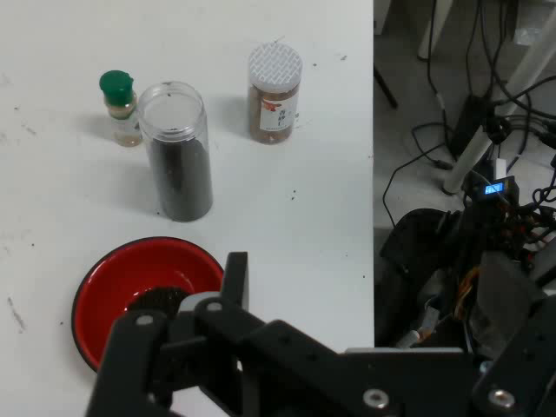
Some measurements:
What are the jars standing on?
A white tabletop
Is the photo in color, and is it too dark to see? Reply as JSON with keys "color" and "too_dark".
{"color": true, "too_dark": false}
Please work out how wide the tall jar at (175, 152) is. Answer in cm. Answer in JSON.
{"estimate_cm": 6.0}
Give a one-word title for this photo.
Workspace
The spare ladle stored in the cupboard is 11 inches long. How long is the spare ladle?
The spare ladle is 11 inches long.
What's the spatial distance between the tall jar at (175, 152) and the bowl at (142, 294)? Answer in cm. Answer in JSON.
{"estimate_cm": 17.2}
